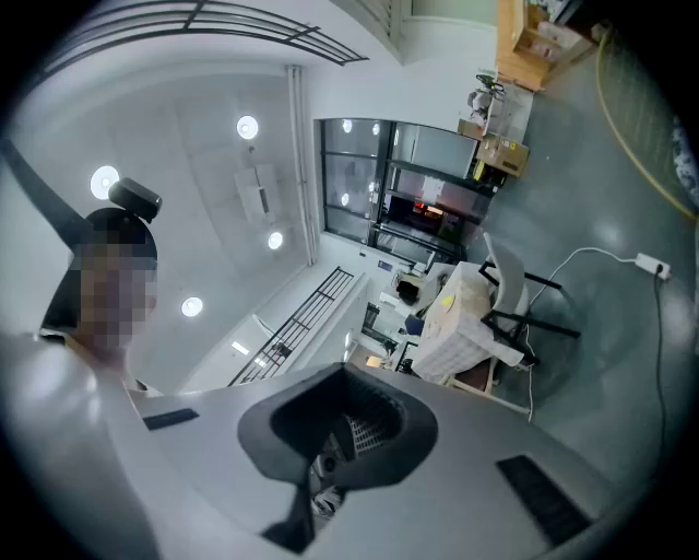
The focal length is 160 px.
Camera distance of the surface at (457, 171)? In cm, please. 263
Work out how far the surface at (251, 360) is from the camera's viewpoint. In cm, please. 371
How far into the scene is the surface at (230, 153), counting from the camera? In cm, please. 273
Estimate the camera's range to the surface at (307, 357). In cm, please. 374
